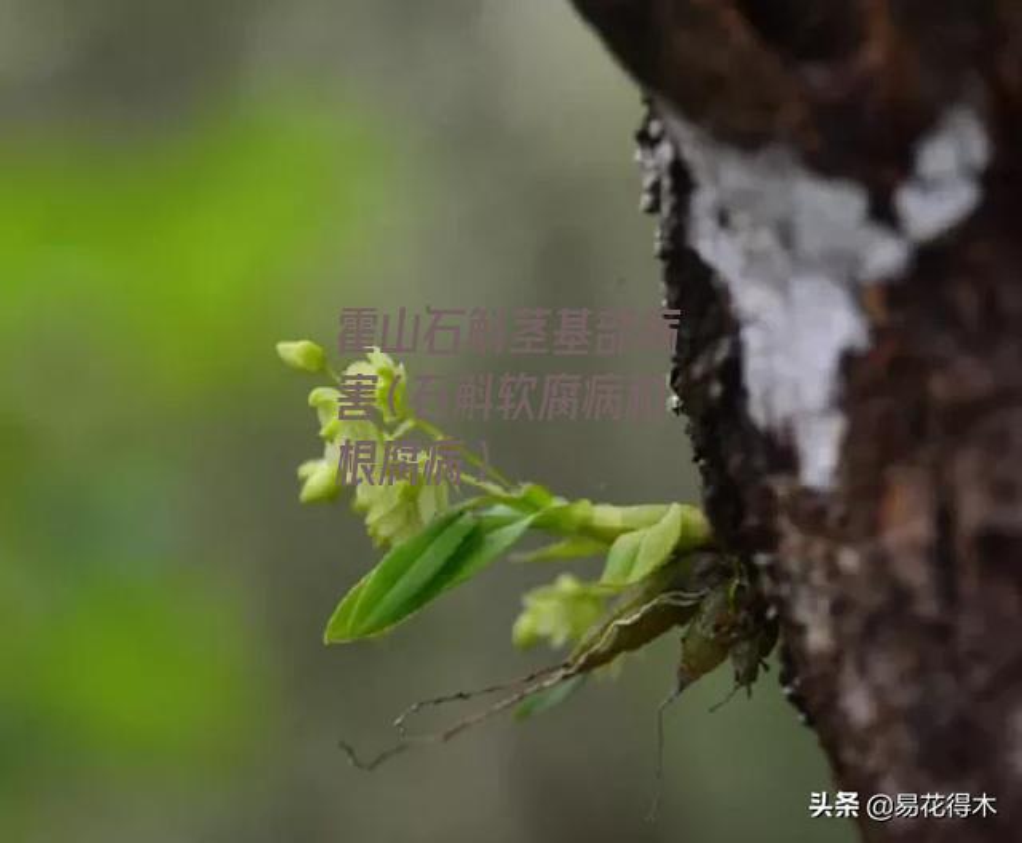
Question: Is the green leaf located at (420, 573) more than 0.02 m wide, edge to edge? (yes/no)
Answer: No.

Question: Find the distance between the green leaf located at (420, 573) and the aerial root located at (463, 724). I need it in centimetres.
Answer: 2.3 cm.

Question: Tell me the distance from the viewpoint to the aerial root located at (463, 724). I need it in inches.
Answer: 10.2 in.

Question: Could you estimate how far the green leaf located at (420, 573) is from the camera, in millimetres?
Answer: 272 mm.

